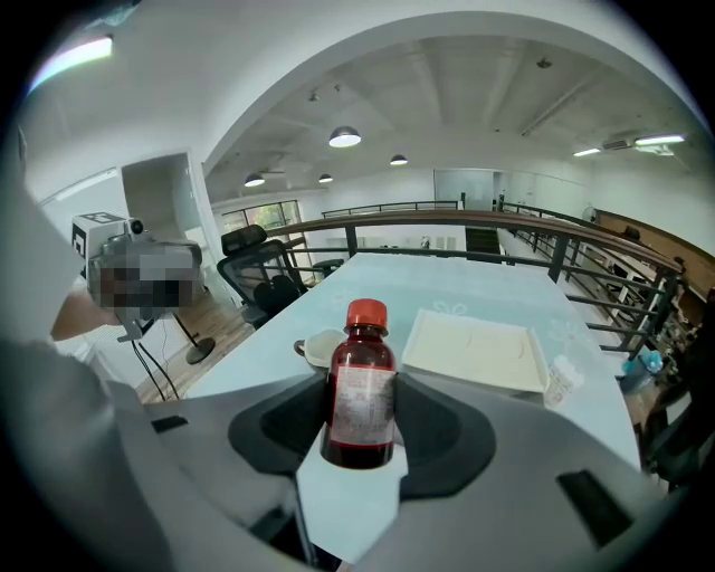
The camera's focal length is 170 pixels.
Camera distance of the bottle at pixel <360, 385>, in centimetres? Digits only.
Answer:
8.6
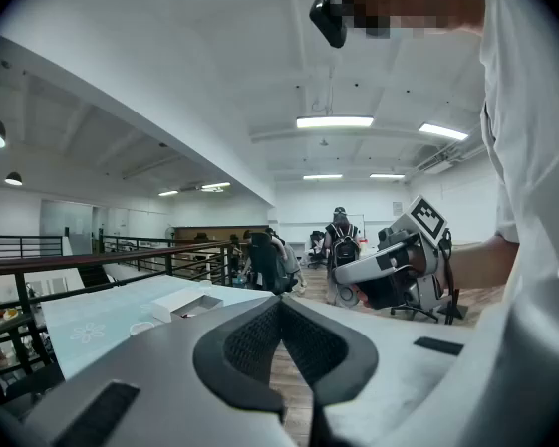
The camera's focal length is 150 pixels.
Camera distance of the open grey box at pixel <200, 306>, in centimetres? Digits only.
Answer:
69.7
